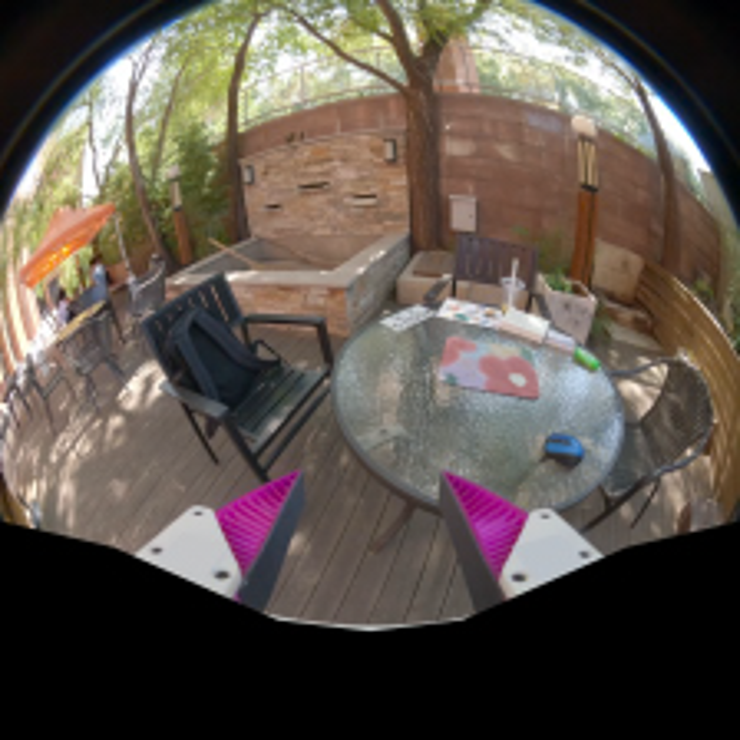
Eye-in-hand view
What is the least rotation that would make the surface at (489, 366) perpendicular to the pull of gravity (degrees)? 1 degree
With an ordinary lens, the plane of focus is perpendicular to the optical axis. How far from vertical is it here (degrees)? 38 degrees
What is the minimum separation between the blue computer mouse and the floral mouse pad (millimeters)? 140 mm
